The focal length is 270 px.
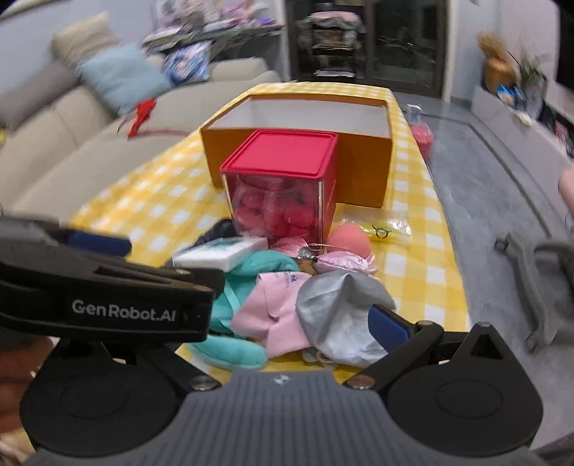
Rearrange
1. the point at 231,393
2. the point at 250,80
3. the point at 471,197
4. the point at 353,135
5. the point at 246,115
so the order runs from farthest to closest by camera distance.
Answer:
the point at 250,80, the point at 471,197, the point at 246,115, the point at 353,135, the point at 231,393

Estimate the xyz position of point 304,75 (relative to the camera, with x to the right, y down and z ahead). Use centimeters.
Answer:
(21.9, -173.9, 242.3)

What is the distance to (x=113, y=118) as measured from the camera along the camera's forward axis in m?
1.00

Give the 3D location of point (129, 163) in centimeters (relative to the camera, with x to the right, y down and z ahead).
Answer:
(-40.3, -20.5, 60.0)

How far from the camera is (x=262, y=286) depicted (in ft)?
0.81

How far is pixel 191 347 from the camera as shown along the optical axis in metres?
0.24

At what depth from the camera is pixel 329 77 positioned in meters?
2.23

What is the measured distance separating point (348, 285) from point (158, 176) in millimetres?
467

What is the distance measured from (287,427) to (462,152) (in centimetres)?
177.1

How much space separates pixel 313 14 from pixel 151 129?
2.08 m

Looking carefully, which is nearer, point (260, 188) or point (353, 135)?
point (260, 188)

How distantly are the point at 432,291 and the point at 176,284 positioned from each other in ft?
0.94

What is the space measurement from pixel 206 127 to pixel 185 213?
14.6 centimetres

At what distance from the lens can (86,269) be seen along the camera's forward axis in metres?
0.06

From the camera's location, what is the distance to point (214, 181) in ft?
1.47

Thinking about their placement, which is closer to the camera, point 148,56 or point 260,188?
point 260,188

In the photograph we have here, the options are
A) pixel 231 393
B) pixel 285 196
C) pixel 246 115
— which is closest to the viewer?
pixel 231 393

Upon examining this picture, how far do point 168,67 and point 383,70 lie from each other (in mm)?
2127

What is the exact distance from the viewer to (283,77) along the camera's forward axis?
238.3cm

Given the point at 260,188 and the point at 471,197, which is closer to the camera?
the point at 260,188

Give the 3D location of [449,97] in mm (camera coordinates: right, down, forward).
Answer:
(1700, -1471, 2064)

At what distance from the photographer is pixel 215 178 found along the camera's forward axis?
0.44 m

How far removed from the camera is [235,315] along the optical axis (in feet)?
0.75
